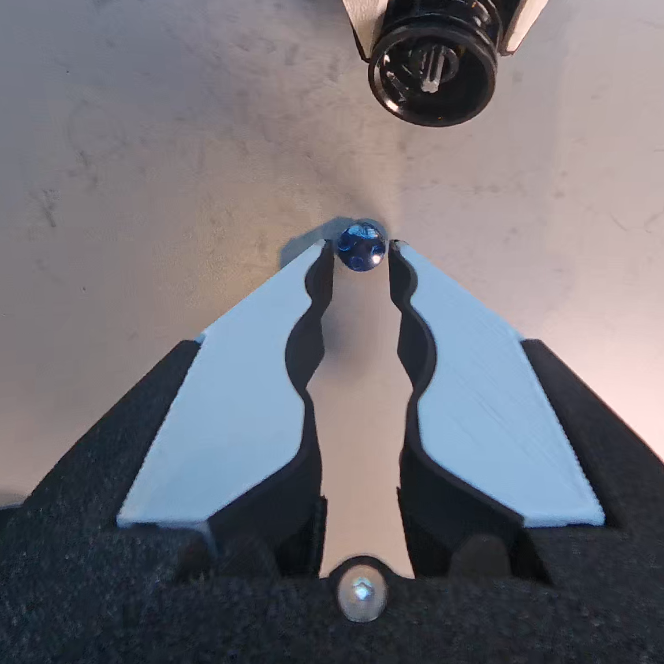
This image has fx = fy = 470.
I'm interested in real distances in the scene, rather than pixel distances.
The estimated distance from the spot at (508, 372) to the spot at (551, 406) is 0.4 inches.
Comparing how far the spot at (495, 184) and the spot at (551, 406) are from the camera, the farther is the spot at (495, 184).
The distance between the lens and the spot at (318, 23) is 5.3 inches.
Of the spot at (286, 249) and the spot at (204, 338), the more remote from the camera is the spot at (286, 249).
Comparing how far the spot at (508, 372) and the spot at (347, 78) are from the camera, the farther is the spot at (347, 78).
